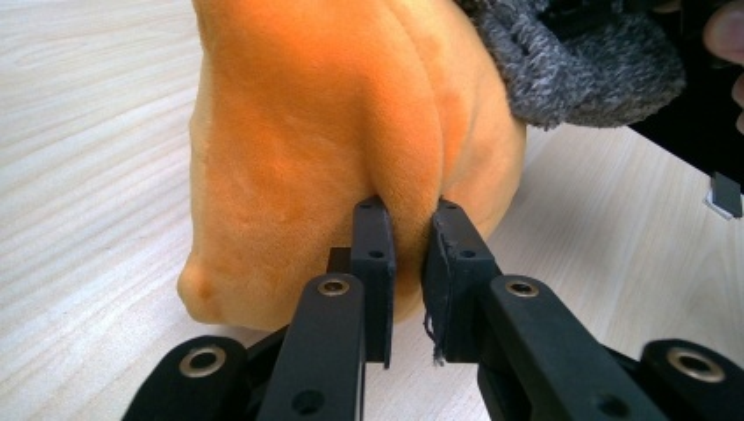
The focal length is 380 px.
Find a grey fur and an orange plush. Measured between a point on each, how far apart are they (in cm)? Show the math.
Grey fur: at (595, 81), depth: about 13.8 cm
Orange plush: at (351, 107), depth: about 10.1 cm
Gap across the image: about 8.9 cm
Depth gap = 13.8 - 10.1 = 3.7 cm
Straight-line distance = sqrt(gap across the image^2 + depth gap^2) = sqrt(8.9^2 + 3.7^2) = 9.6 cm
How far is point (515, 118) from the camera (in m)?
0.140
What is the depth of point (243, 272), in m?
0.099
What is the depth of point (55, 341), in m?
0.133
